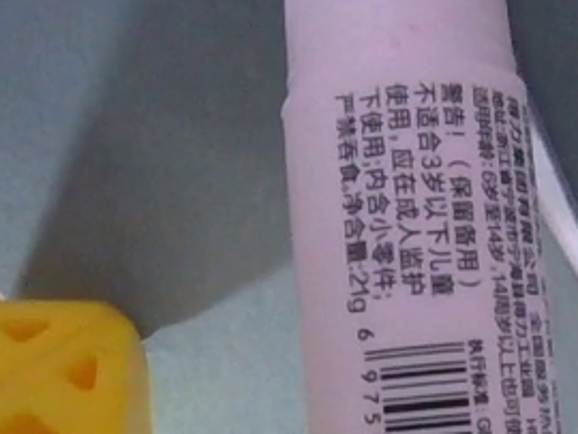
- depth diff point 28,272 - point 487,306: 0.067m
- point 123,172 camera depth: 0.127m
- distance between point 232,43 and point 497,146: 0.049m
- point 497,146-point 232,43 closer to camera: point 497,146
